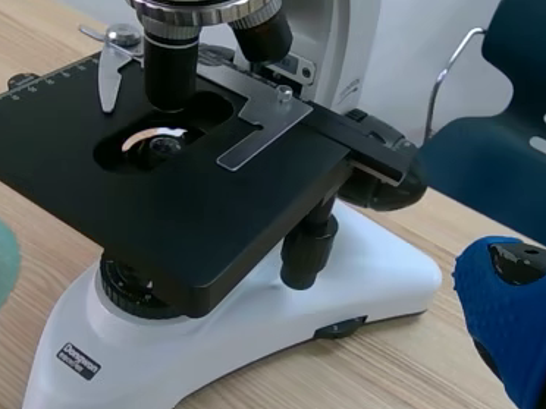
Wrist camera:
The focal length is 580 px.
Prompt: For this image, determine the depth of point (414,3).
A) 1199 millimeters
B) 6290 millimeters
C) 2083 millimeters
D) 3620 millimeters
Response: A

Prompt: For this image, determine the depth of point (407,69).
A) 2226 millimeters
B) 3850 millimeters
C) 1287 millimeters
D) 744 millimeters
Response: C

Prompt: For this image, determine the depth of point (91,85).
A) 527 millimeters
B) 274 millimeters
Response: B

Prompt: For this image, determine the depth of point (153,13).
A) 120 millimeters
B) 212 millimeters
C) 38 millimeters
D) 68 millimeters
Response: B

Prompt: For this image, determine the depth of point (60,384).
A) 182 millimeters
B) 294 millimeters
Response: B

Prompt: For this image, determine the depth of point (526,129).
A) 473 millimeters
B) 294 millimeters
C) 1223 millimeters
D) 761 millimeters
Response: C

